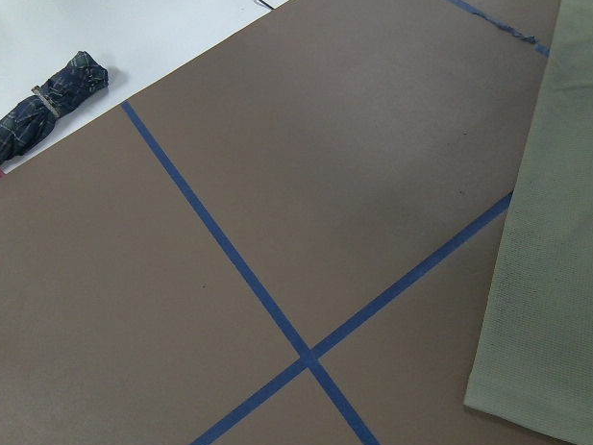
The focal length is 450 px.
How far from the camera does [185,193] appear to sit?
1.563ft

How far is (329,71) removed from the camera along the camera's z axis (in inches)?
20.79

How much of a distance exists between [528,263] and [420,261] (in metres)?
0.09

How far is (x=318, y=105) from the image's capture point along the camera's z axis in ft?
1.66

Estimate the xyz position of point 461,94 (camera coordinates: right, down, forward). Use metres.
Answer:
(0.177, -0.137, 0.476)

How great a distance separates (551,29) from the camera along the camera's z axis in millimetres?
499

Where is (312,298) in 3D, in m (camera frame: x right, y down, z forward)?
(0.014, 0.067, 0.394)

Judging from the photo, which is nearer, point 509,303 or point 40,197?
point 509,303

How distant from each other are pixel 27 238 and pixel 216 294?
23.4 centimetres

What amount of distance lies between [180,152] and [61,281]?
182 millimetres

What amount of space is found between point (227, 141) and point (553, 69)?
1.177 feet

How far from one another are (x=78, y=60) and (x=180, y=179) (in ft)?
1.23

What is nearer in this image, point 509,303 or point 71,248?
point 509,303

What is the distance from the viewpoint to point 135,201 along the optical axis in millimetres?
483

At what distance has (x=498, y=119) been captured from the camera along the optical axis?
45.2 centimetres

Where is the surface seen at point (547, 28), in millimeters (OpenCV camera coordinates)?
(284, -220, 501)

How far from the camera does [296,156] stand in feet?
1.56

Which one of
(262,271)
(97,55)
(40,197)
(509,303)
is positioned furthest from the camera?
(97,55)

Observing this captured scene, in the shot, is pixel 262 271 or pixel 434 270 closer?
pixel 434 270

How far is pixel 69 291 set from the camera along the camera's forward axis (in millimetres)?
442

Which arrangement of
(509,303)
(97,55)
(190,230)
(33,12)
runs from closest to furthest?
(509,303) → (190,230) → (97,55) → (33,12)

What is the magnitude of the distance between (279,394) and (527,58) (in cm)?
43.3

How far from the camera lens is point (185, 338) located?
39.7cm
